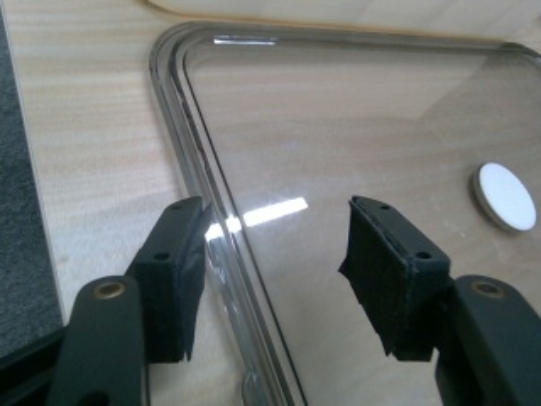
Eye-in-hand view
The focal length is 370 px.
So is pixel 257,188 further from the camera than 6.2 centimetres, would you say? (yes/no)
Yes
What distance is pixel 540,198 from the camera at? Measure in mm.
About 209 millimetres
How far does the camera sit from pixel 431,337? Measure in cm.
About 7.5 centimetres
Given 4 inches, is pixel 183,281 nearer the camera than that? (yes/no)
Yes
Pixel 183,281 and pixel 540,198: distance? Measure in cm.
About 21.4 centimetres
